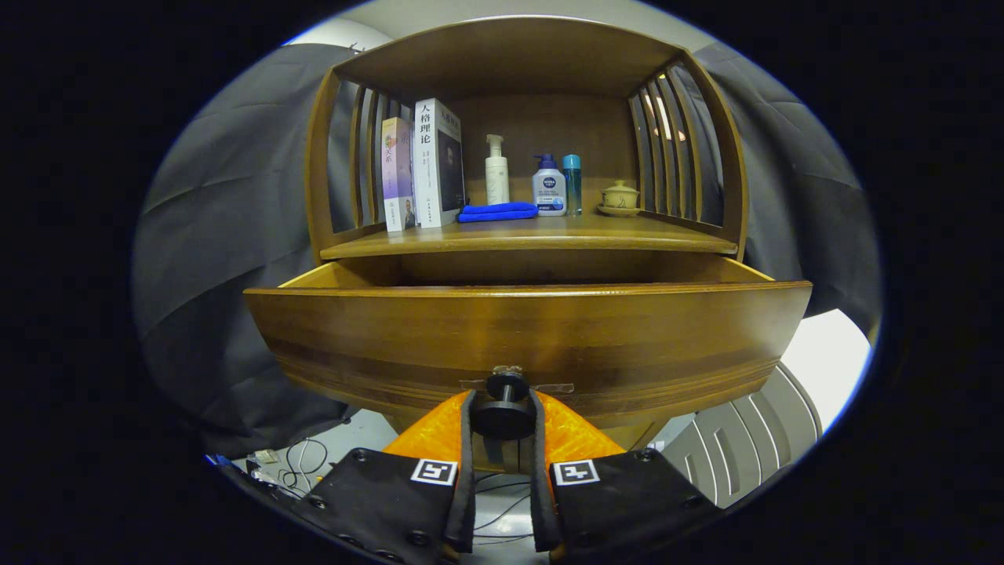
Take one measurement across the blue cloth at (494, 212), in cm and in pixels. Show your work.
Real size ≈ 13.4 cm
Endpoints: (458, 215), (537, 209)
Apparent size = sqrt((537 - 458)^2 + (215 - 209)^2) = 79 px
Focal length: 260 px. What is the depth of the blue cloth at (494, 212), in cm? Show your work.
Distance from the camera = focal length * real size / apparent size = 260 * 13.4 / 79 = 44.1 cm
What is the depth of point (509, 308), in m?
0.14
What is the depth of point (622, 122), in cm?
43.3
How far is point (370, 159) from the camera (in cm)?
35.4
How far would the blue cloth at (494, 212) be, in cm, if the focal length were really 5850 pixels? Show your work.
Distance from the camera = focal length * real size / apparent size = 5850 * 13.4 / 79 = 992.3 cm
